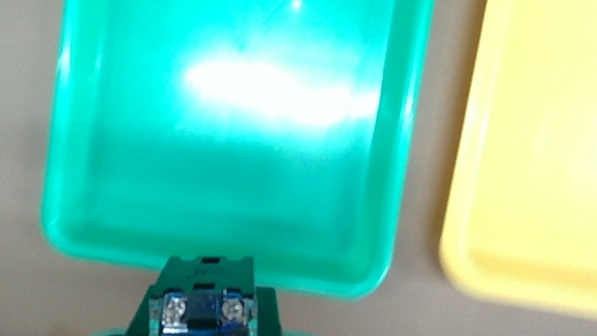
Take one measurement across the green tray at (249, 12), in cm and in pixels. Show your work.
Real span ≈ 24.7 cm
Edge pixels: (61, 48), (416, 87)
Span in the image = sqrt((416 - 61)^2 + (87 - 48)^2) = 357 px
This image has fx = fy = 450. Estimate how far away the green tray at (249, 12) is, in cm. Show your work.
Distance = focal length * real span / span in the image = 450 * 24.7 / 357 = 31.1 cm
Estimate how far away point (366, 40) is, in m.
0.325
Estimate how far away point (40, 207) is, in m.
0.323
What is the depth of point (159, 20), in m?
0.329
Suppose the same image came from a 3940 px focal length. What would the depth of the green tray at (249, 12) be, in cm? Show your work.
Distance = focal length * real span / span in the image = 3940 * 24.7 / 357 = 272.6 cm
